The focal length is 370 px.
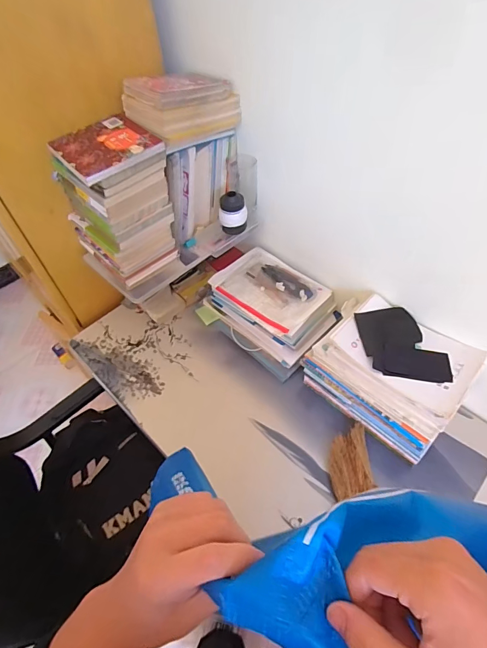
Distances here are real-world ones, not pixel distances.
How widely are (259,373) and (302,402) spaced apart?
0.13m

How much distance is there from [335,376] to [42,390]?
1.55 m

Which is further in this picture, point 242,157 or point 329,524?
point 242,157

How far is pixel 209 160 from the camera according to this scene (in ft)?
2.86

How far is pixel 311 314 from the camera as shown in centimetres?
91.4

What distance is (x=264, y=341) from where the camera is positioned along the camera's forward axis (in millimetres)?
939

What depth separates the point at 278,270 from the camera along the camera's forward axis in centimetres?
98.3

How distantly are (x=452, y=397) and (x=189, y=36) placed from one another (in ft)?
3.00

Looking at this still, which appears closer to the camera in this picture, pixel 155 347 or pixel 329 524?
pixel 329 524

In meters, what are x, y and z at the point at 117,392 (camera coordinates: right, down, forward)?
(-0.314, 0.171, 0.923)

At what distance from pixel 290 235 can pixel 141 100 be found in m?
0.46

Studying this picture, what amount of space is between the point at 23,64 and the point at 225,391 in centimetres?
77.3

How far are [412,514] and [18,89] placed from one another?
2.961 feet

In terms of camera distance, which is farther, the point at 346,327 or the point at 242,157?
the point at 242,157

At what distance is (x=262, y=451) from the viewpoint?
0.85m

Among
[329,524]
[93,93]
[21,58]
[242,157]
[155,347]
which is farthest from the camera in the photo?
[155,347]

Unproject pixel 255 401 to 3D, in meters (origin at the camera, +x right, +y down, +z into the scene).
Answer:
(0.030, 0.189, 0.905)

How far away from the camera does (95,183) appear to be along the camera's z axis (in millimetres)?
676

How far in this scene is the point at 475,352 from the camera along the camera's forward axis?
0.72 m

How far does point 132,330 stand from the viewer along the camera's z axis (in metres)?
1.04

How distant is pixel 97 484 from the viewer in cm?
103.9

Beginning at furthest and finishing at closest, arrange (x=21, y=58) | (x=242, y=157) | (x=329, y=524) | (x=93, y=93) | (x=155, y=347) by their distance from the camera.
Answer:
(x=155, y=347), (x=242, y=157), (x=93, y=93), (x=21, y=58), (x=329, y=524)

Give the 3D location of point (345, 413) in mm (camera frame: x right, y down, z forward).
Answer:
(232, 205, 847)
